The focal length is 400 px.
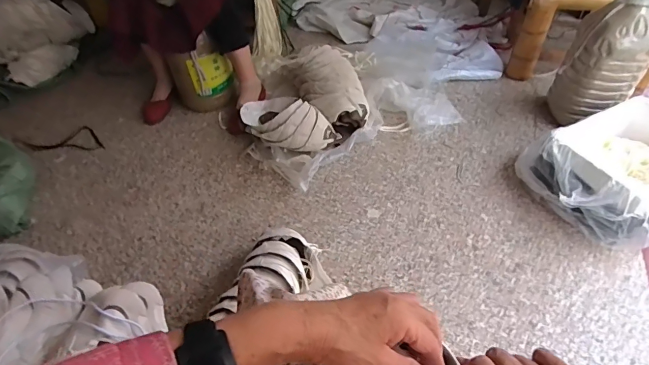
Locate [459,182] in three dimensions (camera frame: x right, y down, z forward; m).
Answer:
(0.372, -0.001, 1.100)

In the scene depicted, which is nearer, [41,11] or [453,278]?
[453,278]

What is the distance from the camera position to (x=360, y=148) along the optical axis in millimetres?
1208

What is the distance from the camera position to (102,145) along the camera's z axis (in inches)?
47.58

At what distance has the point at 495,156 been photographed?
117.2 centimetres

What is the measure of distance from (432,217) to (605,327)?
41.7cm

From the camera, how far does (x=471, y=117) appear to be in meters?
1.295

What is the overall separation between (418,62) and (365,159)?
51.6 cm

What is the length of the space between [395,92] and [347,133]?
0.763 feet

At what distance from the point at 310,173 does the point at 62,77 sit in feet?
3.213

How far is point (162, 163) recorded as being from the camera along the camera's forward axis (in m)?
1.174

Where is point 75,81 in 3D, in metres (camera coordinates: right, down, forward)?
(-0.866, -0.351, 1.390)

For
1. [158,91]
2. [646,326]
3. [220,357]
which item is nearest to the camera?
[220,357]

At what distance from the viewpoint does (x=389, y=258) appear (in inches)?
37.29

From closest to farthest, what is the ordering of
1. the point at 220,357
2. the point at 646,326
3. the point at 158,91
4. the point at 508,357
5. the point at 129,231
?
the point at 220,357
the point at 508,357
the point at 646,326
the point at 129,231
the point at 158,91

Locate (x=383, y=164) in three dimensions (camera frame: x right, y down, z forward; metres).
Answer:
(0.170, -0.052, 1.160)

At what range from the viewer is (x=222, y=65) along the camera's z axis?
49.30 inches

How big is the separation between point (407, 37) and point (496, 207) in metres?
0.836

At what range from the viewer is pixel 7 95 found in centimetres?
132.2

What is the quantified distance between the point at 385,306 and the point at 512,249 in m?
0.754

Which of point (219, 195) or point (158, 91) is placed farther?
point (158, 91)

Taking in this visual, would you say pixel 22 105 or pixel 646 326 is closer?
pixel 646 326

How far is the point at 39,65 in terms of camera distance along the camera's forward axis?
1.353 m
